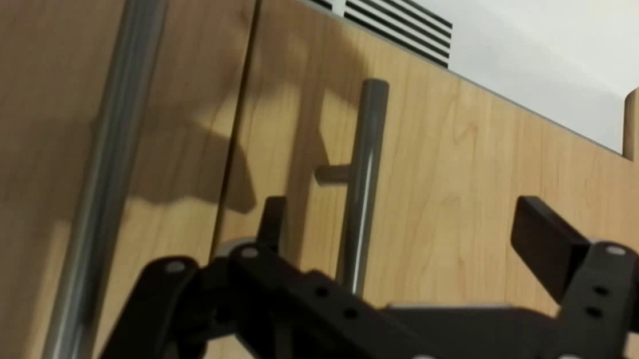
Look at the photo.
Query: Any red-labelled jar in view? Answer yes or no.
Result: No
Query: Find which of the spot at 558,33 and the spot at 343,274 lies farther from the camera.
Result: The spot at 558,33
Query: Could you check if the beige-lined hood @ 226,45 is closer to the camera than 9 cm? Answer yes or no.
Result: Can't see any beige-lined hood
